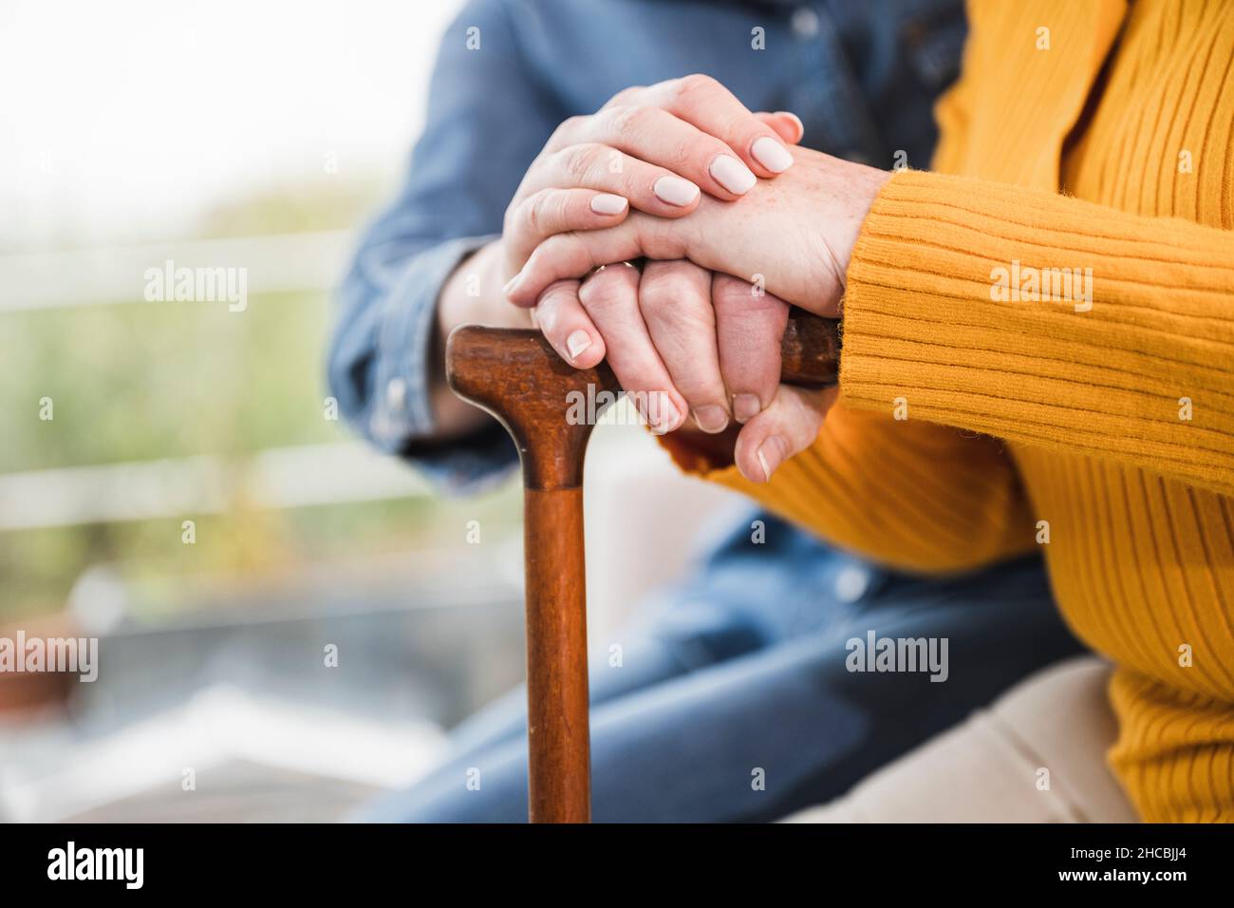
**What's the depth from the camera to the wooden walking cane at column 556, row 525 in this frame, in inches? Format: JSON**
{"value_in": 18.8}

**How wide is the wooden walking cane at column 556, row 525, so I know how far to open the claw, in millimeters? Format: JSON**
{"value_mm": 145}

